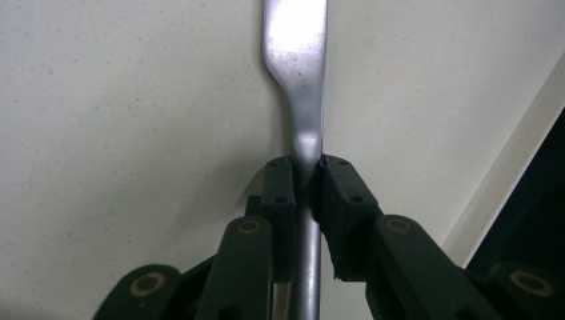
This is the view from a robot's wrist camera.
the spot at pixel [313, 248] z distance from camera: 10.1 cm
the spot at pixel [383, 223] z distance from camera: 6.7 cm
the spot at pixel [559, 144] z distance from camera: 22.0 cm
the spot at pixel [144, 76] z distance from camera: 8.9 cm
the spot at pixel [495, 90] z distance from camera: 16.6 cm
the spot at pixel [336, 72] z distance from camera: 11.8 cm
